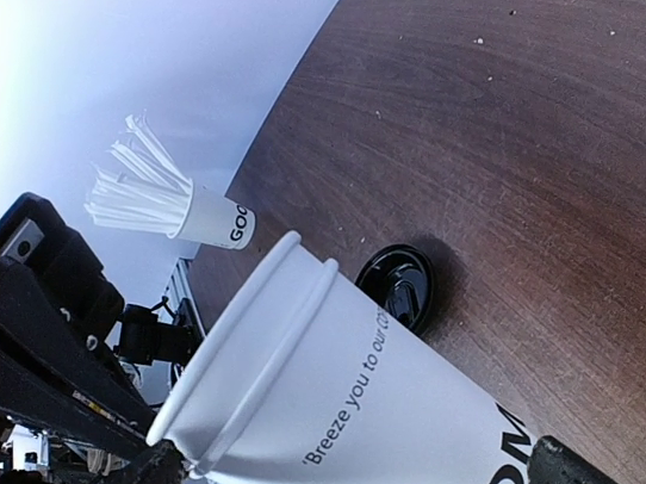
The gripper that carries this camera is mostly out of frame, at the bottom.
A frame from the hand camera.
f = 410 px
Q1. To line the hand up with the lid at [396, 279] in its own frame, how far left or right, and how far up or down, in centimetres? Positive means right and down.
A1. [3.7, 7.3]

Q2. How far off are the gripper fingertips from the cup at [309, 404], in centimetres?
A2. 2.1

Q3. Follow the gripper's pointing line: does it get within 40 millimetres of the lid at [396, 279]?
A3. No.

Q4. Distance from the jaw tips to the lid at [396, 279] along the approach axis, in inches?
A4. 9.8

